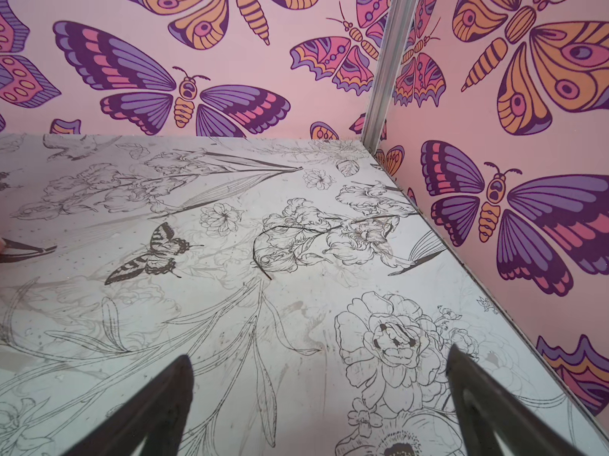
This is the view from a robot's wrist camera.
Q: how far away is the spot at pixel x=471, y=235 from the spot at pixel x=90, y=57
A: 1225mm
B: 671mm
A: B
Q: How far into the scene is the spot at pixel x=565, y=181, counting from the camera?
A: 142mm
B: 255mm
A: B
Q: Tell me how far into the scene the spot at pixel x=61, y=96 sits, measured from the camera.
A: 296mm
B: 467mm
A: B
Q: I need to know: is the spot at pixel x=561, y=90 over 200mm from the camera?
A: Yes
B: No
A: A
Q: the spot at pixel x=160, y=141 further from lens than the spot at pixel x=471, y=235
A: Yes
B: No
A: A
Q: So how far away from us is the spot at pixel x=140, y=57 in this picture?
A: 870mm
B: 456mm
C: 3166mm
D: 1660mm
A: B
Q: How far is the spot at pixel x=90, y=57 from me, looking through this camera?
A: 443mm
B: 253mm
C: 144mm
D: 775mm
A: A
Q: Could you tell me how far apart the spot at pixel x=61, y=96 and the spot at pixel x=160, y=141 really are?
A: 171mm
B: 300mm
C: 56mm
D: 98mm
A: A
